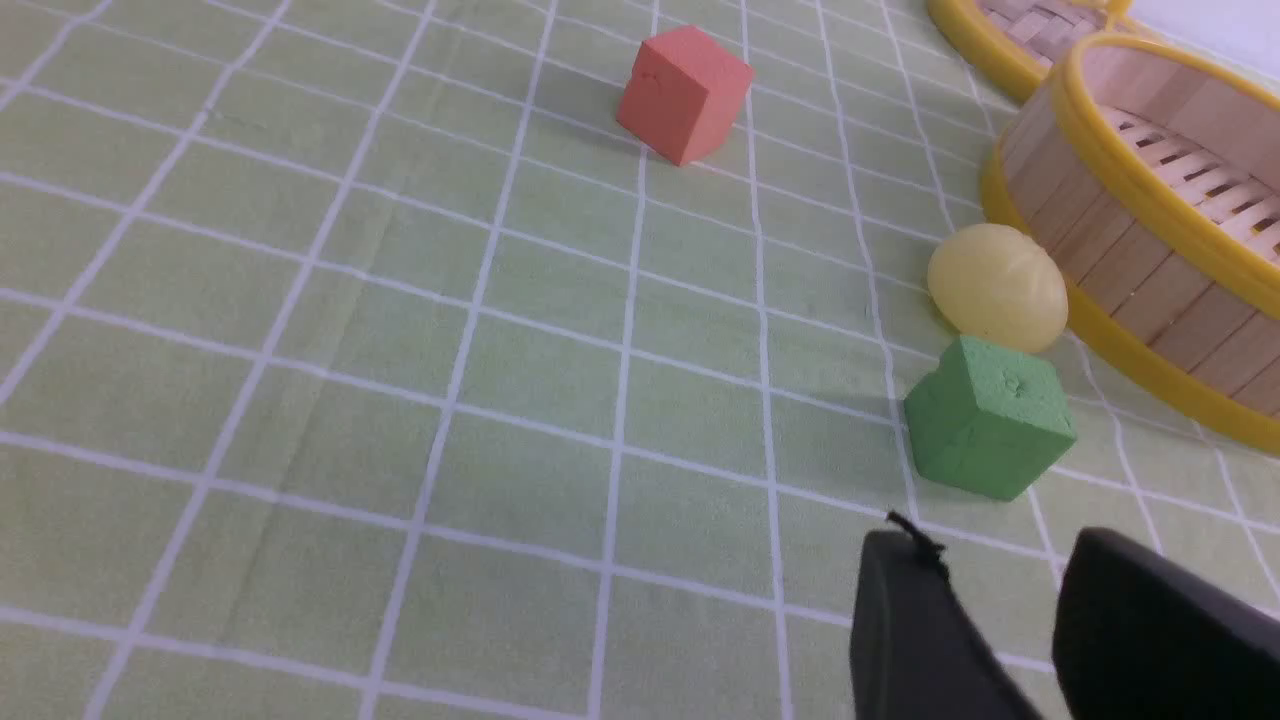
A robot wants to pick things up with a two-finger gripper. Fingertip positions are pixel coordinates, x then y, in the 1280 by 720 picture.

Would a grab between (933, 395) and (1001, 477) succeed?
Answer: No

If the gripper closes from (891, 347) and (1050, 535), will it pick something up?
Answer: Yes

